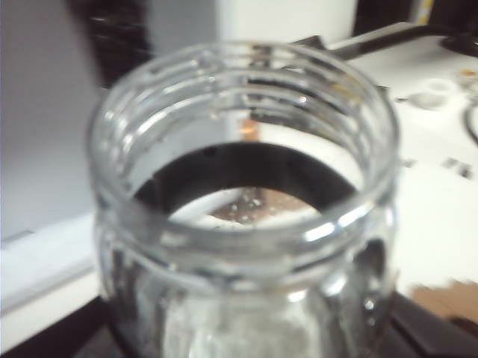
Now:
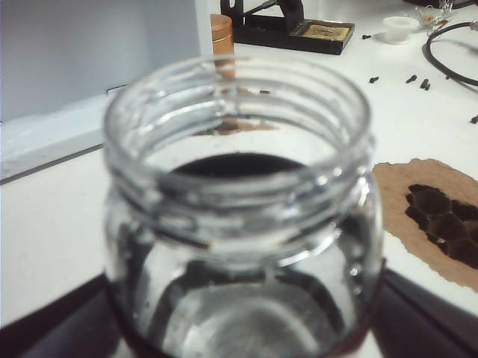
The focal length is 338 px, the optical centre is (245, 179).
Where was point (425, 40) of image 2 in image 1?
[464, 105]
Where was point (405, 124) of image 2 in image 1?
[443, 223]
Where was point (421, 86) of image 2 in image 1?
[459, 173]
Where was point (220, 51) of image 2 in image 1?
hidden
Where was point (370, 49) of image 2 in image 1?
[406, 116]
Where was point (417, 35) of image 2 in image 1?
[455, 98]
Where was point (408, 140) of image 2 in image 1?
[446, 245]
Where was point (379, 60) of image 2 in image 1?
[414, 131]
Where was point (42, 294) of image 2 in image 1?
out of view
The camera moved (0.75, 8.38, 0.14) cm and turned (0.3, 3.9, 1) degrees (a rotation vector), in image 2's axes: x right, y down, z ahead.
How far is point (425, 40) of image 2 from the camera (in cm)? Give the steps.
In image 1: (464, 105)
Lens distortion: small
Corrected for the turn = (464, 105) rotated by (-0.3, -3.9, -1) degrees = (431, 106)
Shift in y = 106 - 40 = 66 px
Pixels from centre = 106 - 179 = -73 px
Depth = (focal length * move down - pixels from centre * move ahead) / shift = (338 * 8.38 - (-73) * 0.14) / 66 = (2832.44 - (-10.22)) / 66 = 2842.66 / 66 = 43.1 cm
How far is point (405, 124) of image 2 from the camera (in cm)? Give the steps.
In image 1: (443, 223)
Lens distortion: small
Corrected for the turn = (443, 223) rotated by (-0.3, -3.9, -1) degrees = (414, 220)
Shift in y = 220 - 124 = 96 px
Pixels from centre = 220 - 179 = 41 px
Depth = (focal length * move down - pixels from centre * move ahead) / shift = (338 * 8.38 - 41 * 0.14) / 96 = (2832.44 - 5.74) / 96 = 2826.7 / 96 = 29.4 cm
